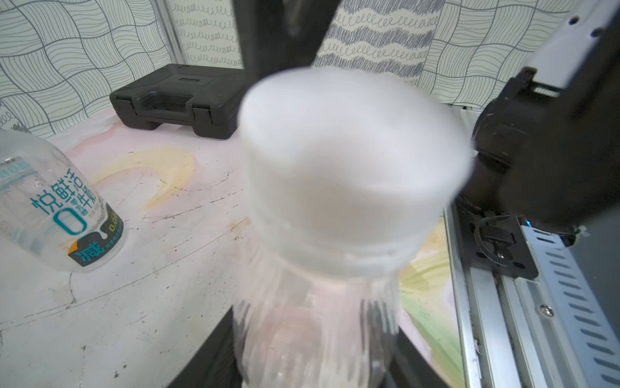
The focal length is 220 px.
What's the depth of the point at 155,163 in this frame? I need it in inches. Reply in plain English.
The z-distance from the camera to the point at 155,163 is 14.5 inches.

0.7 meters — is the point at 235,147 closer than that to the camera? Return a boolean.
true

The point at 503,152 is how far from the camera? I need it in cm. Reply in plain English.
The camera is separated from the point at 503,152 by 20.6 centimeters.

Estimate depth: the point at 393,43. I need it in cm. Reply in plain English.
Seen from the camera, the point at 393,43 lies at a depth of 48.2 centimeters.

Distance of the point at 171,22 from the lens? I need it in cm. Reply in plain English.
Along the camera's viewing axis, the point at 171,22 is 61.6 centimeters out.

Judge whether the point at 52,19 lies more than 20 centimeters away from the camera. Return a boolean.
true

